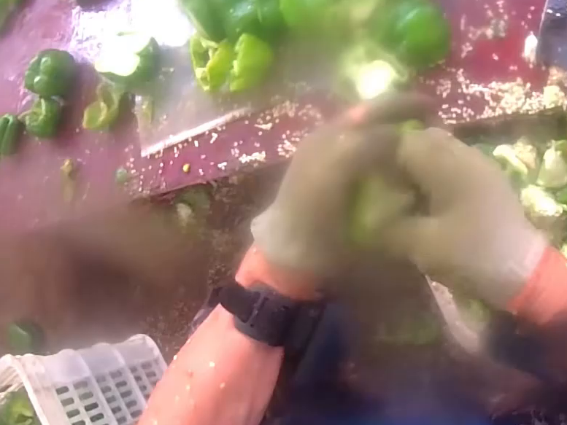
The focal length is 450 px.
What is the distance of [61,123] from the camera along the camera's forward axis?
0.68 meters

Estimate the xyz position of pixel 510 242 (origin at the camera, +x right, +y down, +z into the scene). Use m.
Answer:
(0.128, 0.016, 0.231)

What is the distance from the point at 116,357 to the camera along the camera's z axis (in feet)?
2.02

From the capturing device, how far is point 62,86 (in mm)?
647

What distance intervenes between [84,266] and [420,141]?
0.97 metres

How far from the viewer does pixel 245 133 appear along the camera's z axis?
54.0 cm

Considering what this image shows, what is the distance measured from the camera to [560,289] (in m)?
0.22

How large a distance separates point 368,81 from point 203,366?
0.33 metres

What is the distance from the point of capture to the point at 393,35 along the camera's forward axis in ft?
1.42

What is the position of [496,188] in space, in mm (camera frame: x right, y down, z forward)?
(119, -14, 234)

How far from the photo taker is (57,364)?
0.52 m

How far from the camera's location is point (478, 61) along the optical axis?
0.45 metres

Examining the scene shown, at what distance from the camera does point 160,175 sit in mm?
579

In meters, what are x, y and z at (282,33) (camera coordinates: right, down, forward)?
(-0.006, -0.211, 0.504)
